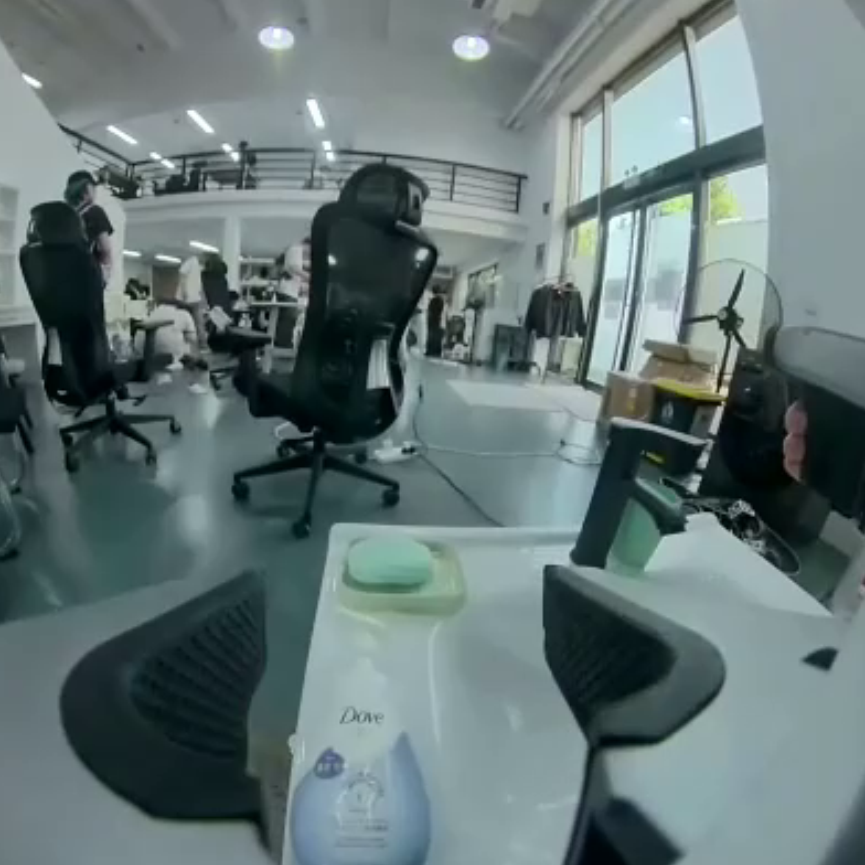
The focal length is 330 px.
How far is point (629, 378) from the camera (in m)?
2.430
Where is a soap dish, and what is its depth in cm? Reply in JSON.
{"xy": [442, 592], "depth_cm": 29.7}
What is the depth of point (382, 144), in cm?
487.3
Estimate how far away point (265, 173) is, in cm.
492.9
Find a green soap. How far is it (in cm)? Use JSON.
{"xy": [393, 566], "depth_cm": 31.6}
